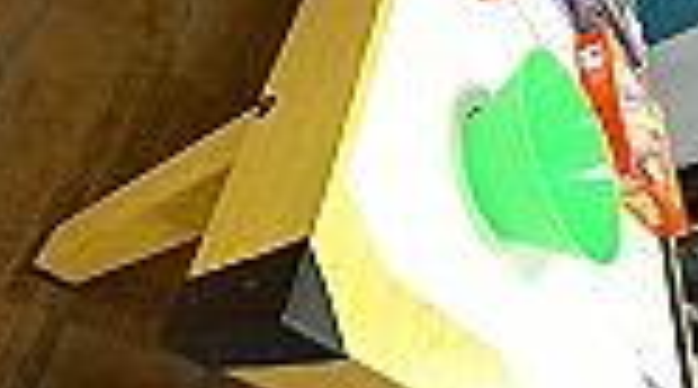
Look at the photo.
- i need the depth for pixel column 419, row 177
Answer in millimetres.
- Roughly 408 millimetres.
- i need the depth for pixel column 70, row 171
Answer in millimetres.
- Roughly 971 millimetres.
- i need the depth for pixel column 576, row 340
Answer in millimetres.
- Roughly 533 millimetres.
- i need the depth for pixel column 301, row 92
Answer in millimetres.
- Roughly 409 millimetres.
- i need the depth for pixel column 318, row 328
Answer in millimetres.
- Roughly 262 millimetres.
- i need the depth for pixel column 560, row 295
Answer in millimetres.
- Roughly 533 millimetres.
